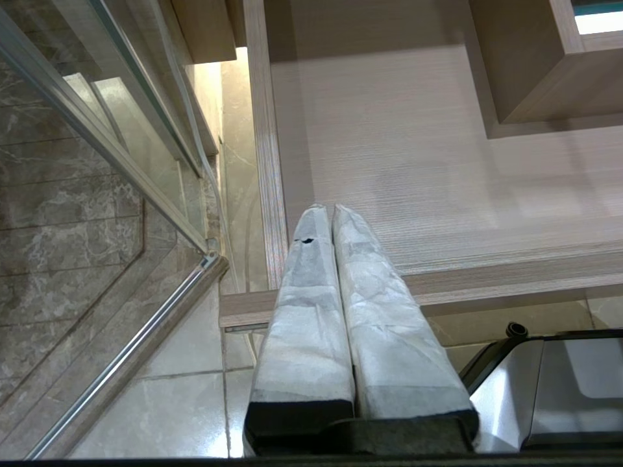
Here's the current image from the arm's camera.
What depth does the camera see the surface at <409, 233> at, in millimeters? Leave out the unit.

268

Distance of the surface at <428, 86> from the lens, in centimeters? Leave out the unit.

29.4

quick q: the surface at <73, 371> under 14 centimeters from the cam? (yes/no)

no

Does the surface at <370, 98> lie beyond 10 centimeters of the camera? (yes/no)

yes

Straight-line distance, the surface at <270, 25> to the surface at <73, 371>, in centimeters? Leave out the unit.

31.4

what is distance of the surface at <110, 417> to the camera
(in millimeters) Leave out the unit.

342

